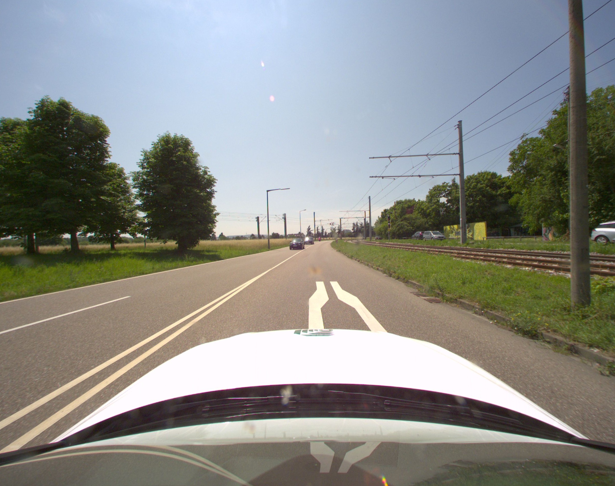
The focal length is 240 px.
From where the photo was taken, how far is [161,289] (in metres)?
7.92

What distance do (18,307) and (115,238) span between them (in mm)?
25577

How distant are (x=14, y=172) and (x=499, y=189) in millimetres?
70890

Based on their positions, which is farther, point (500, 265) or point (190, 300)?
point (500, 265)

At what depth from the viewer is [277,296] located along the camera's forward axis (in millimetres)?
6744

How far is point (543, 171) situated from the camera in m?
19.3

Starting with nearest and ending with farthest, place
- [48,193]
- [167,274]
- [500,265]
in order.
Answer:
[500,265]
[167,274]
[48,193]

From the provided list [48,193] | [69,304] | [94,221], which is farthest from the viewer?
[94,221]

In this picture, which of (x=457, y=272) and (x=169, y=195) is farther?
(x=169, y=195)

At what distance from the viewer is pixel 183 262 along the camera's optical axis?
52.9ft

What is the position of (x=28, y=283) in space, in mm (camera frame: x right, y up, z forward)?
(-9422, -1356, 8206)

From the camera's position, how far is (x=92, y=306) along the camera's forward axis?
592cm

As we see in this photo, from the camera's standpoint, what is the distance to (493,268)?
22.3 feet

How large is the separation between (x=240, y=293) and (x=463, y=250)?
14.2m

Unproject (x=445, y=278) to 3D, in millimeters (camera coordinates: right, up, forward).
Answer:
(4093, -1025, 7030)

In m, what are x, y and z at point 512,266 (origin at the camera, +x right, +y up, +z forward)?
(6.64, -0.74, 7.67)

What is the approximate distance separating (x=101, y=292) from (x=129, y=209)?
40.9 feet

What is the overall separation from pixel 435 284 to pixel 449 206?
62858 mm

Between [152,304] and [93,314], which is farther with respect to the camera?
[152,304]

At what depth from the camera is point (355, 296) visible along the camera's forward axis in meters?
6.42

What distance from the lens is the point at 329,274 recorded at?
10495mm

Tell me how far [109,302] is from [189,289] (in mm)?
2035

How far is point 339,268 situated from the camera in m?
12.4
